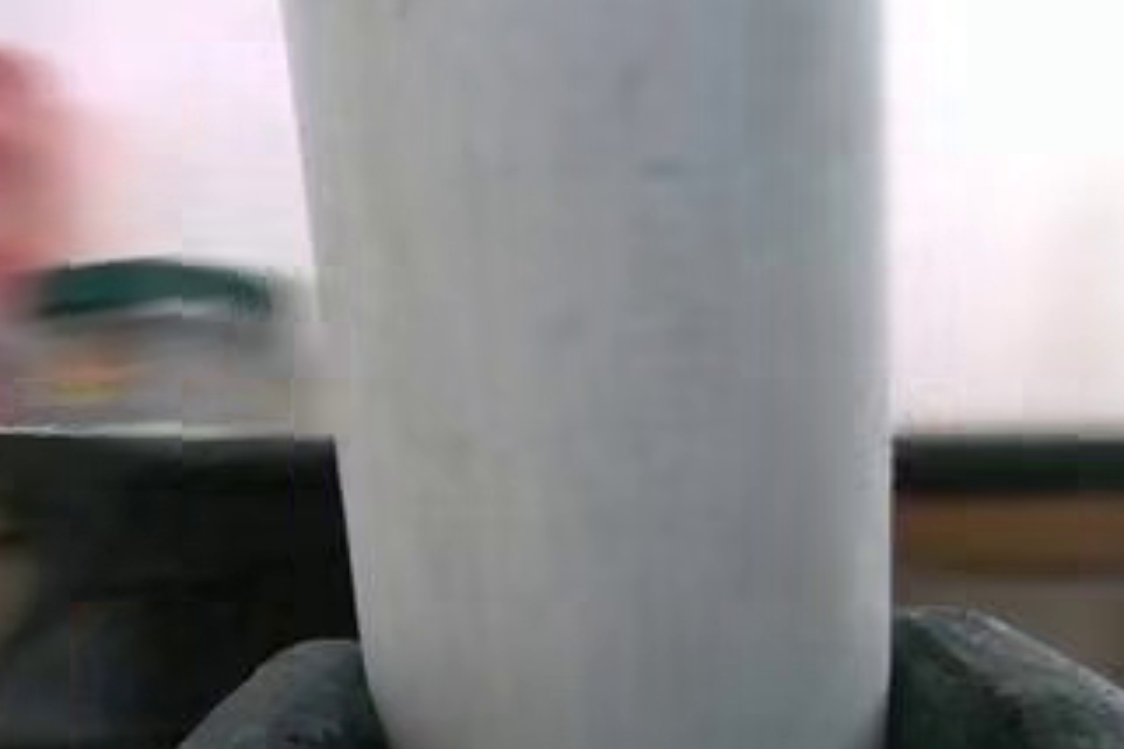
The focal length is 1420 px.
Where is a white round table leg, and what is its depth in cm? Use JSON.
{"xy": [607, 407], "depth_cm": 7.5}
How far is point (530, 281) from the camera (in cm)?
7.5
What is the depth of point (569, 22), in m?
0.071
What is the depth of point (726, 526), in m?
0.077
